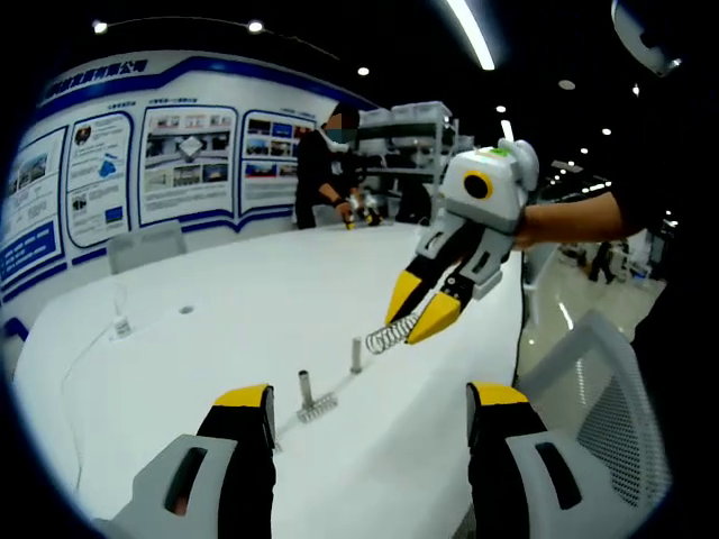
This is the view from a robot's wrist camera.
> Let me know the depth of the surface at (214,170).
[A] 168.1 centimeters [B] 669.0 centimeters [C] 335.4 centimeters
[A] 168.1 centimeters
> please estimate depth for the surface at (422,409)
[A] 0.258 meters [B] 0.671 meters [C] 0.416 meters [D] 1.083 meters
[A] 0.258 meters
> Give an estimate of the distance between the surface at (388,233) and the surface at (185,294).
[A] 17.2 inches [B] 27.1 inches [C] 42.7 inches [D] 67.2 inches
[C] 42.7 inches
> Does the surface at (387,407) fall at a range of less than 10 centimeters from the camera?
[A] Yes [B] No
[B] No
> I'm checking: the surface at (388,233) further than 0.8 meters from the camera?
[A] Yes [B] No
[A] Yes
